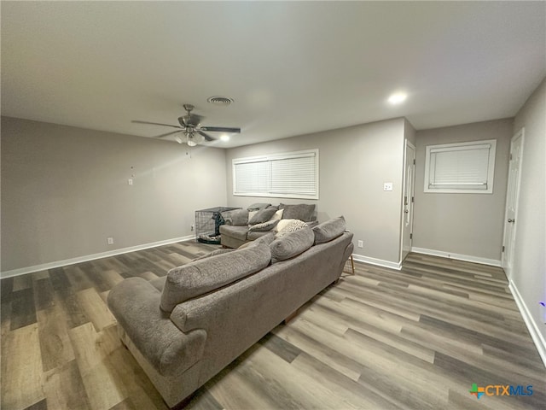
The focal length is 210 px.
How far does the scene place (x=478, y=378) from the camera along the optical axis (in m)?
1.59

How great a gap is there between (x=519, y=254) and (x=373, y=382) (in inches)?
102

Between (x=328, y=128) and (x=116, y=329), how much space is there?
167 inches

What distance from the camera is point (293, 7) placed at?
1269 millimetres

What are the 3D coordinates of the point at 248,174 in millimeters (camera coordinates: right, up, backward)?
(-660, 822, -5809)

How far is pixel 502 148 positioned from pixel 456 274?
2207 mm

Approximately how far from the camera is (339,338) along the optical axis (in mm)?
2010

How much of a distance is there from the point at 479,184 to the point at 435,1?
3.71m

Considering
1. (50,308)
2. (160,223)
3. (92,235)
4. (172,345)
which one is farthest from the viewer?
(160,223)

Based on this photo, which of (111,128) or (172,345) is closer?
(172,345)

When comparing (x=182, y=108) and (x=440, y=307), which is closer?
(x=440, y=307)

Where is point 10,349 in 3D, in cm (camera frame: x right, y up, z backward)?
(-231, -127, -189)

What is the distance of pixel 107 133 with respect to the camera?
4.21 meters

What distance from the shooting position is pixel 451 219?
156 inches

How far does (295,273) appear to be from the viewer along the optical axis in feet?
6.77

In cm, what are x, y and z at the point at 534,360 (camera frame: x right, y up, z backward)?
(213, -127, -174)

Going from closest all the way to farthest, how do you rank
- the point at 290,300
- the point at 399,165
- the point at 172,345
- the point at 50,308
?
the point at 172,345
the point at 290,300
the point at 50,308
the point at 399,165

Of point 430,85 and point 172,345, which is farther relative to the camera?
point 430,85

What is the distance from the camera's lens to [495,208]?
11.8ft

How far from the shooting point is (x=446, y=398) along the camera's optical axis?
4.76 ft

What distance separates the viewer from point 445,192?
3996 mm

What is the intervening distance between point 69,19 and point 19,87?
5.51 ft

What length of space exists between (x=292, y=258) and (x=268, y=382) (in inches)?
38.1
